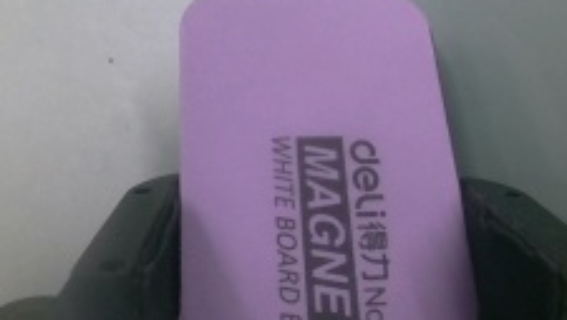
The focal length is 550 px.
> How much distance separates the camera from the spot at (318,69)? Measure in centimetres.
Estimated at 10 centimetres.
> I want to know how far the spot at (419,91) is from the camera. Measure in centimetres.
About 10 centimetres from the camera.
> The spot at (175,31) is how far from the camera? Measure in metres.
Roughly 0.16 metres from the viewpoint.
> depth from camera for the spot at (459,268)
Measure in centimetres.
9 centimetres from the camera.
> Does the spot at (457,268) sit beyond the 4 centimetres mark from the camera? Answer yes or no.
Yes
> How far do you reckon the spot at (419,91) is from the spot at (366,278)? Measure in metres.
0.03 metres
